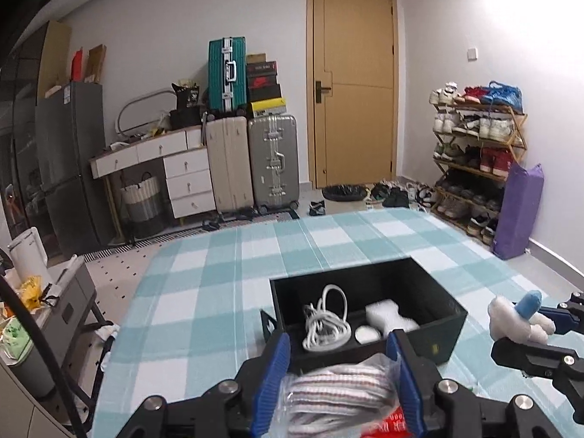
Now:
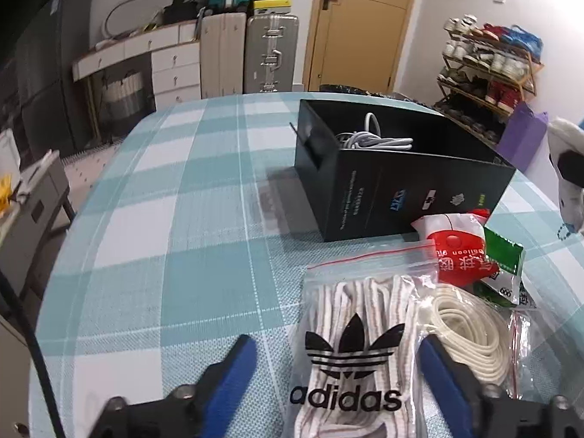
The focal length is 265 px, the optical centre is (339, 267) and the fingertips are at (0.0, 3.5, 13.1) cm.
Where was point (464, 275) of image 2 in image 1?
[398, 434]
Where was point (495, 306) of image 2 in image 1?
out of view
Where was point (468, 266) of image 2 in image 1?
[400, 427]
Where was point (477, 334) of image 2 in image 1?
out of view
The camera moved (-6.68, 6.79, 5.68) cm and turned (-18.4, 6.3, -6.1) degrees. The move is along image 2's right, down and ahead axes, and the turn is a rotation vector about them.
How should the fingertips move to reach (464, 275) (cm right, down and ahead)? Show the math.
Match in image 1: (398, 434)
Lens distortion: large, but it has little effect on this depth
Without the rotation = (398, 434) rotated by (18.4, -6.3, 6.1) degrees = (351, 334)
Disparity in x = 351 - 464 = -113 px
Pixels from centre = 351 - 339 = 12 px
Depth = (focal length * move right - pixels from centre * move ahead) / disparity = (265 * (-6.68) - 12 * 5.68) / (-113) = (-1770.2 - 68.16) / (-113) = -1838.36 / (-113) = 16.3 cm
Right of the camera ≈ 8.3 cm
Down from the camera ≈ 0.5 cm
From the fingertips = (right, down, depth) - fingertips = (8.3, 0.5, 16.3) - (0.0, 3.5, 13.1) = (8.3, -3.0, 3.2) cm
Between the fingers? no
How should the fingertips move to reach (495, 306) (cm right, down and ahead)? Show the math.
Match in image 1: out of view, so can't triangulate
Depth ≈ 16.1 cm
Right of the camera ≈ 10.9 cm
Down from the camera ≈ 2.8 cm
From the fingertips = (right, down, depth) - fingertips = (10.9, 2.8, 16.1) - (0.0, 3.5, 13.1) = (10.9, -0.7, 3.0) cm
Between the fingers? no
